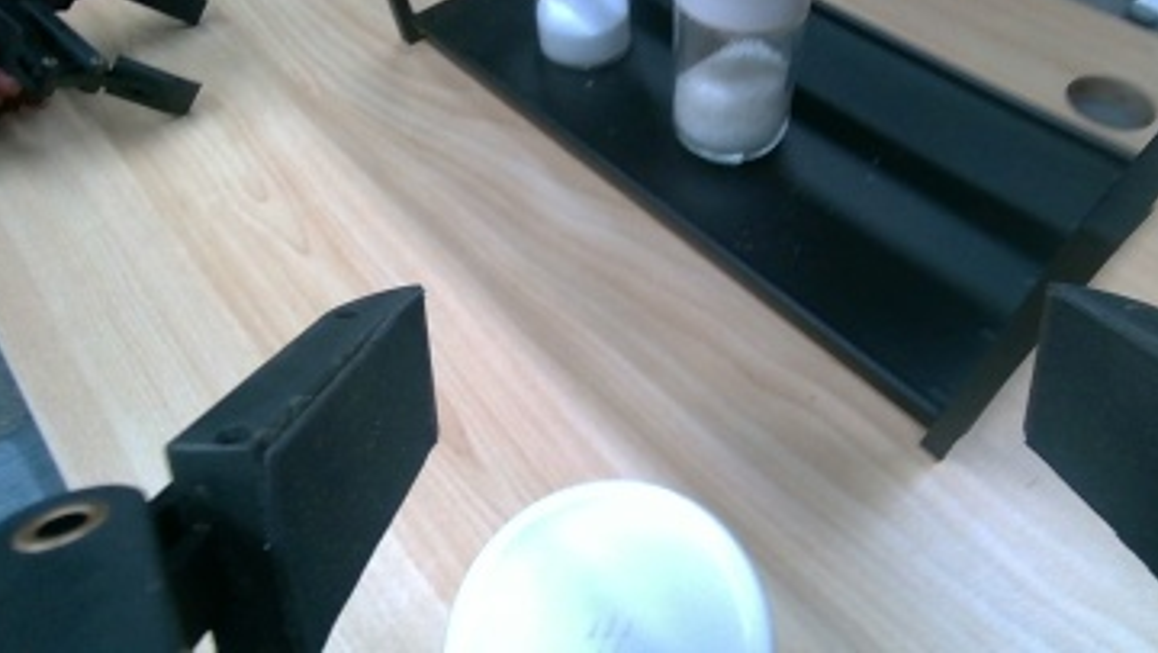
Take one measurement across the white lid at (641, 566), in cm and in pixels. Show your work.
Real size ≈ 5.3 cm
Opposite edges: (474, 566), (751, 566)
Size in pixels = 751 - 474 = 277 px
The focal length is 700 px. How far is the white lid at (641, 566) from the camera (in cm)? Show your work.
Distance = focal length × real size / size in pixels = 700 × 5.3 / 277 = 13.4 cm
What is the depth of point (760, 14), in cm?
28.3
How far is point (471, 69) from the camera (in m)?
0.40
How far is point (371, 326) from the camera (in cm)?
8.0
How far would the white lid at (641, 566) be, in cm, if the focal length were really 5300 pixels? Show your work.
Distance = focal length × real size / size in pixels = 5300 × 5.3 / 277 = 101.4 cm
